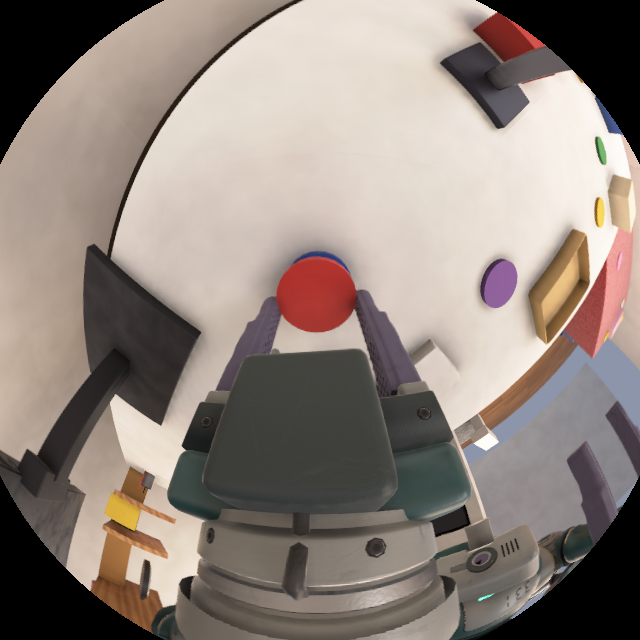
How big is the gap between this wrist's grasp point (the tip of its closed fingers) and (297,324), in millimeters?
23

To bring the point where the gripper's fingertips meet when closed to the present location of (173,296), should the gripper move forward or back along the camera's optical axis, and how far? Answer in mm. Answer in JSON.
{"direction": "forward", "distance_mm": 26}

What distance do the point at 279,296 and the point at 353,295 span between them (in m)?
0.055

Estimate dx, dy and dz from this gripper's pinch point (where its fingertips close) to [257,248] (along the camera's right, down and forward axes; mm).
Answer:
(-52, -48, 6)

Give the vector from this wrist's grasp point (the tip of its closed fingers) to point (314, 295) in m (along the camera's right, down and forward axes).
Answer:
(-0.002, -0.004, -0.012)

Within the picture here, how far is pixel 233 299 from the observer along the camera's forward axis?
0.198 m

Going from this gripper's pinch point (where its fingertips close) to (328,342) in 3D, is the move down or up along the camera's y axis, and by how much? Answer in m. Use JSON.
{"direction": "down", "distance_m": 0.038}

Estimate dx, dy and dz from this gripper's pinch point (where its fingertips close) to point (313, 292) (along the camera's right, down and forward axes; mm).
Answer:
(-3, -6, -13)

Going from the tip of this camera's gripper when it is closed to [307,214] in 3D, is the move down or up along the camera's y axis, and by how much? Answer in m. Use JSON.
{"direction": "up", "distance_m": 0.072}

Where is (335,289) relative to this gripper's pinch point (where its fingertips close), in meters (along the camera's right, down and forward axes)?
(0.013, -0.008, -0.014)

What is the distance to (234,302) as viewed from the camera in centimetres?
20.0

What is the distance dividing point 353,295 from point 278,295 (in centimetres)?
5.5

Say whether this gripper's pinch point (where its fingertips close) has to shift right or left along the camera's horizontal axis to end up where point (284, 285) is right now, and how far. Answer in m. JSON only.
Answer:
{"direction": "left", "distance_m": 0.023}

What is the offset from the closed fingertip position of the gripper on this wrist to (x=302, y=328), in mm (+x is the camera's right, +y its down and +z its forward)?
(-12, 21, 3)

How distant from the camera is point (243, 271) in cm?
18.4

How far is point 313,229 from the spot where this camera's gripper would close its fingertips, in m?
0.061

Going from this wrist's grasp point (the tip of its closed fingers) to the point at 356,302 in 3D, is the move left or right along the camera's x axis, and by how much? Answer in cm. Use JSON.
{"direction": "right", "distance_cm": 2.9}

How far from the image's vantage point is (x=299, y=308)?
0.530 feet

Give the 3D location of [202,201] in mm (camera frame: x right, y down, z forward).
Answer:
(-103, -104, 149)

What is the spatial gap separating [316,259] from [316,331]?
0.192 feet
